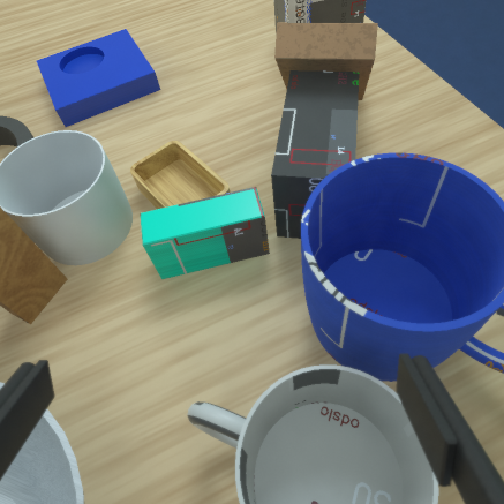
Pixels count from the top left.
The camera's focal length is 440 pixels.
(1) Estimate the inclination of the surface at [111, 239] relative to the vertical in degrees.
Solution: 3
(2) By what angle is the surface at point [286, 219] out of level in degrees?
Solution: 90
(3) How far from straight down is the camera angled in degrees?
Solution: 32
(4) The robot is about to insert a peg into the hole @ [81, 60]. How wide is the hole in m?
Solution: 0.044
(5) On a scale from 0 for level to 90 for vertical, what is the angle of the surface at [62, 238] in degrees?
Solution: 88
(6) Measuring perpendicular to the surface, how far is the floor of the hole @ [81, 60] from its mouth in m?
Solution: 0.008
